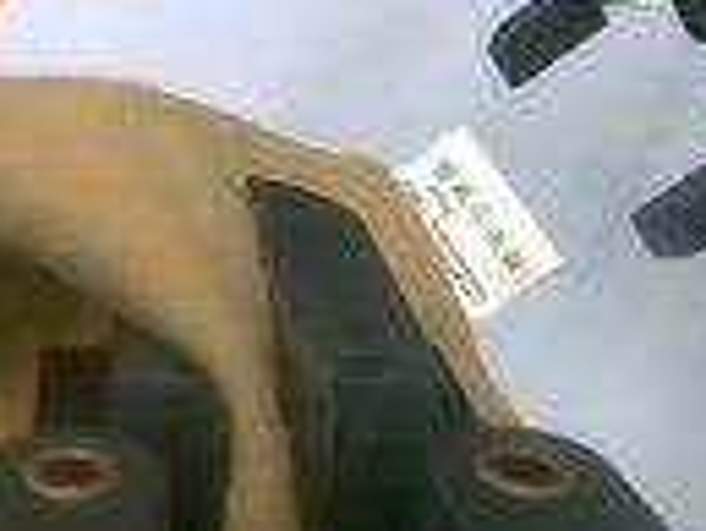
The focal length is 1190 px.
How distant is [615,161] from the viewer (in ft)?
1.83

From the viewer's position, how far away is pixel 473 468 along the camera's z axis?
77mm

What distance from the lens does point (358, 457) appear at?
8.2 cm

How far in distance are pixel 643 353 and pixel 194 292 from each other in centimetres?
43.3

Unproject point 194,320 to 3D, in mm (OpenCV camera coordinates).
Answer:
(-12, 4, 87)

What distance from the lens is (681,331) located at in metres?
0.51

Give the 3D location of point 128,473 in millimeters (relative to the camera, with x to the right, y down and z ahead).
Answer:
(-14, 13, 72)

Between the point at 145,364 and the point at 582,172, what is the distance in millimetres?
486

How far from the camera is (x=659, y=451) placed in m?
0.48

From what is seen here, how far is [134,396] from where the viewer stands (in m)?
0.08

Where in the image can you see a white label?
[473, 216]

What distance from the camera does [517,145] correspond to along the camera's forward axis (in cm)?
56.3

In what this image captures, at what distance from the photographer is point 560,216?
1.776 feet

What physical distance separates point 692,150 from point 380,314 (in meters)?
0.49
